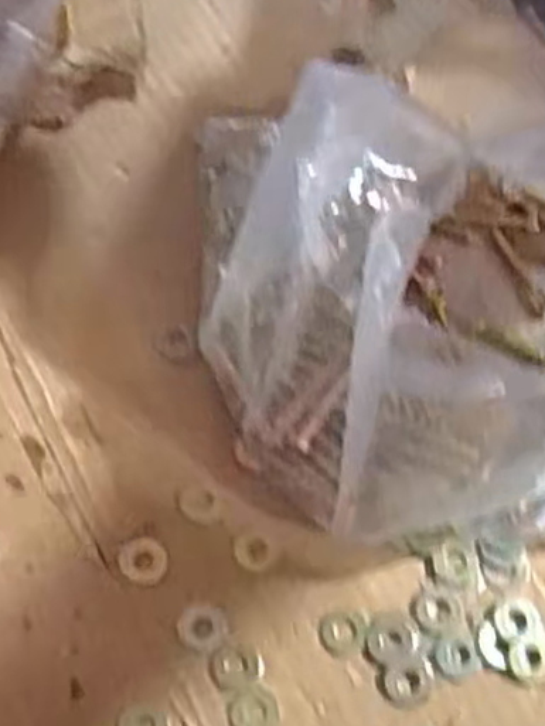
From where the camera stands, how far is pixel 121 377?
17.54 inches

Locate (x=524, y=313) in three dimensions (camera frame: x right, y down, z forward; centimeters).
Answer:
(11.7, -2.2, 47.0)

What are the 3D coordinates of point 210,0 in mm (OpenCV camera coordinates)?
(-33, -191, 556)

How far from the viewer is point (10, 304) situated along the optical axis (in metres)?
0.457

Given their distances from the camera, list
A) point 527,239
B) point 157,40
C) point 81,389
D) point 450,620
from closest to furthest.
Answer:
point 450,620 < point 81,389 < point 527,239 < point 157,40

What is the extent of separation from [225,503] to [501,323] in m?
0.156

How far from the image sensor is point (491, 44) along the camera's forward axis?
577 mm

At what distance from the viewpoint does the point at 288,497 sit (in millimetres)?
414

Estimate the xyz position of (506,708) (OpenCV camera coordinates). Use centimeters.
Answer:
(9.2, 13.6, 38.3)

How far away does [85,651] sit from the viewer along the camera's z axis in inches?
15.11

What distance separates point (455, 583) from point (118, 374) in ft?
0.563

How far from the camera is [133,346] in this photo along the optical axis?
1.483 ft

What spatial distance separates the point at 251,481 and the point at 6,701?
13.0cm

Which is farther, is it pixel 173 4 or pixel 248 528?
pixel 173 4

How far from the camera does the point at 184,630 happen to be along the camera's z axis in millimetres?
390

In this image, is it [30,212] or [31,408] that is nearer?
[31,408]

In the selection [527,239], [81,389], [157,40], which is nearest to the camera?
[81,389]

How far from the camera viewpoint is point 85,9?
0.537 m

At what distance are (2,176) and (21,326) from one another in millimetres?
83

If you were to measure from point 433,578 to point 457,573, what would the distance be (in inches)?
0.41

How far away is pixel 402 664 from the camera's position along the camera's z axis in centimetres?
38.8

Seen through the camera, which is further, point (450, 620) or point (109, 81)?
point (109, 81)

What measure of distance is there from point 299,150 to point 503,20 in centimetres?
26.1
